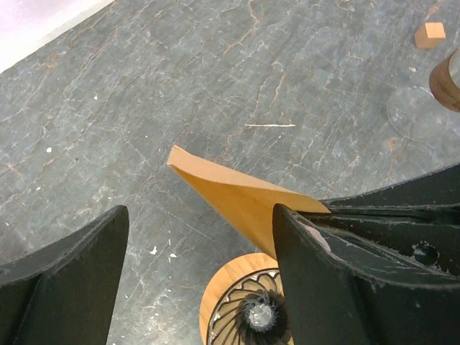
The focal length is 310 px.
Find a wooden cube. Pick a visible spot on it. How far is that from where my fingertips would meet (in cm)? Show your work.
Where the fingertips would meet: at (199, 212), depth ≈ 14.9 cm
Wooden cube: at (430, 35), depth ≈ 43.9 cm
Forward = object depth - fingertip depth = 43.9 - 14.9 = 29.0 cm
Right of the fingertips ≈ 32.6 cm
Down from the fingertips ≈ -21.5 cm
Distance = sqrt(forward^2 + right^2 + down^2) = sqrt(29.0^2 + 32.6^2 + (-21.5)^2) = 48.6 cm
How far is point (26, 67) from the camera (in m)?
0.460
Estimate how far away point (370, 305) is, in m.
0.062
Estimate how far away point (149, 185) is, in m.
0.416
